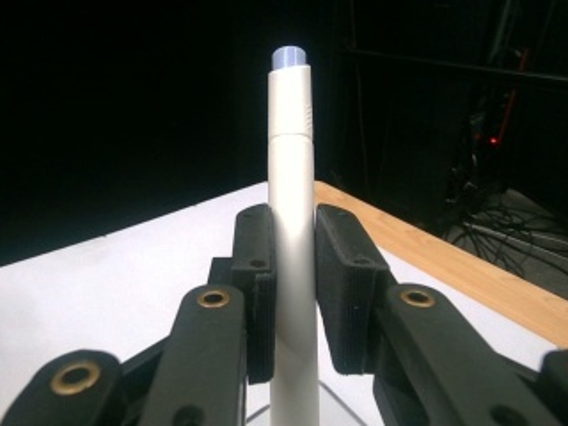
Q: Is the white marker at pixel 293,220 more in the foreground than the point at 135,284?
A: Yep.
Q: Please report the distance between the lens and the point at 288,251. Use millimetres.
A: 93
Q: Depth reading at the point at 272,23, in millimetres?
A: 888
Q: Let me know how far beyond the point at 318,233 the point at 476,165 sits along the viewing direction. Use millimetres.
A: 1788
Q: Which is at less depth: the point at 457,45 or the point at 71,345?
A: point at 71,345
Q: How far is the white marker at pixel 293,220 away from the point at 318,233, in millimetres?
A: 7
